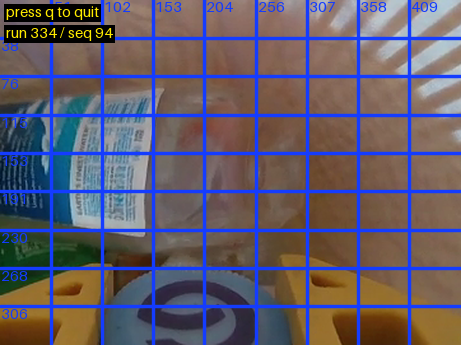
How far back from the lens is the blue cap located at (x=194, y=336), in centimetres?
Around 7 cm.
